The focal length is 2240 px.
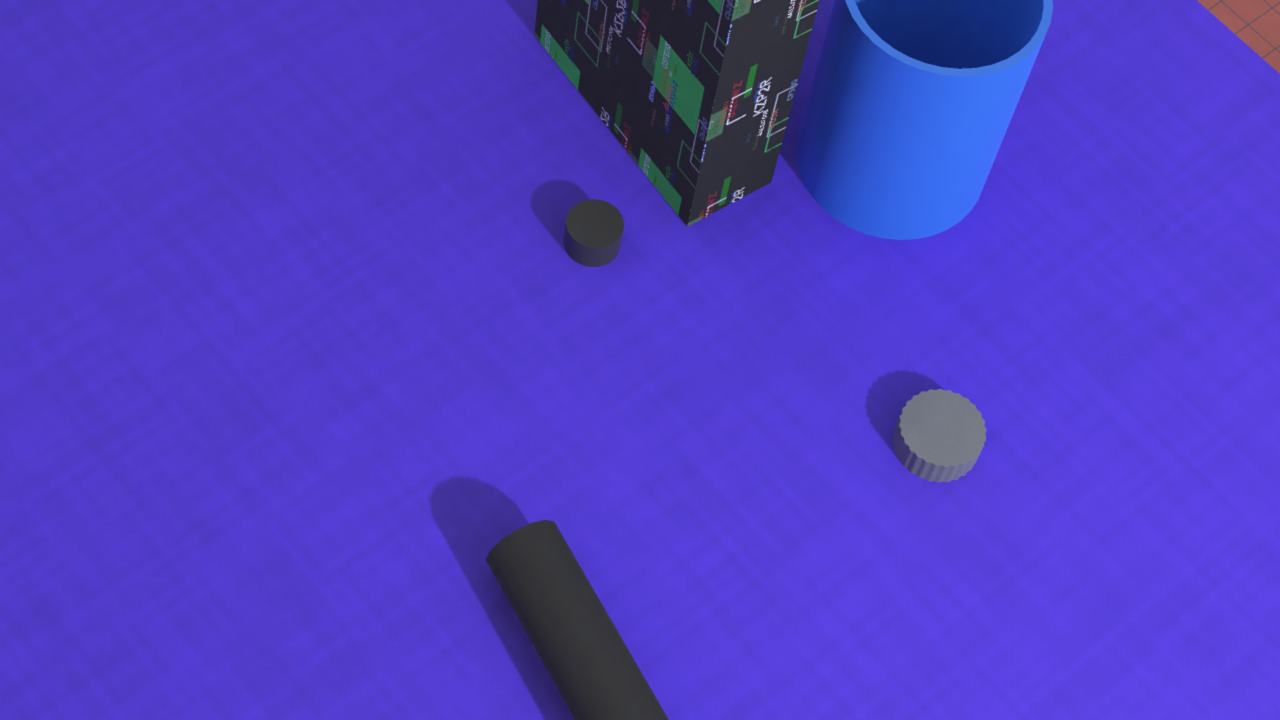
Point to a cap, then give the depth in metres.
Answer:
(593,233), 0.761 metres

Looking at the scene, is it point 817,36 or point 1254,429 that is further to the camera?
point 817,36

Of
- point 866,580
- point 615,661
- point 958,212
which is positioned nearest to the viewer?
point 615,661

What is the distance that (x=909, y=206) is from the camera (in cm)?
76.9

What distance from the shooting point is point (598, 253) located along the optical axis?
0.761m

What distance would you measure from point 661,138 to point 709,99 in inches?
1.88

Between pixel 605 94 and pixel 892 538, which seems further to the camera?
pixel 605 94

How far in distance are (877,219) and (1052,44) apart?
0.382ft

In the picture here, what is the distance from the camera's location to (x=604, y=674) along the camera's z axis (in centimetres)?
66.7

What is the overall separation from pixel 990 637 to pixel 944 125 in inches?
6.52

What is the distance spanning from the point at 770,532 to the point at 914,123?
0.462ft

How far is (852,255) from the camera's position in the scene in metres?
0.782

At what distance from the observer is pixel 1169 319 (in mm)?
782

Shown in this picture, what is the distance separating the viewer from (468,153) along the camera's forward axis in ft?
2.583

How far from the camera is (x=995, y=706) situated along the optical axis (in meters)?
0.702

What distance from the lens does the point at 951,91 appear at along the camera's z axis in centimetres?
71.3

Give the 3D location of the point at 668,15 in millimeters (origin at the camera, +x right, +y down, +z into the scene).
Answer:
(9, -110, 716)

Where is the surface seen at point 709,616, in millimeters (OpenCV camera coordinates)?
(22, 81, 708)
